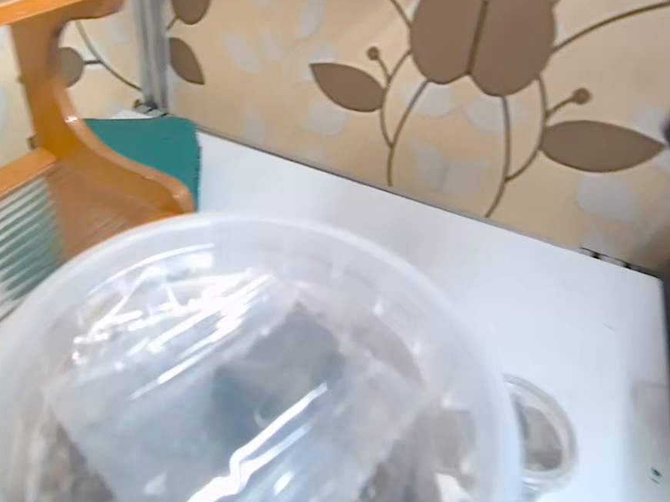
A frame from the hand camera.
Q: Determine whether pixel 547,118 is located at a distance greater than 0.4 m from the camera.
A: Yes
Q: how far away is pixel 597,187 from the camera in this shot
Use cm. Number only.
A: 65.0
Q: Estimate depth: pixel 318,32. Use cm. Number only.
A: 66.9
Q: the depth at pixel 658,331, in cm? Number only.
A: 53.4
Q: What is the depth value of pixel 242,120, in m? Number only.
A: 0.793
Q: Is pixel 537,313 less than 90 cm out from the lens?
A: Yes
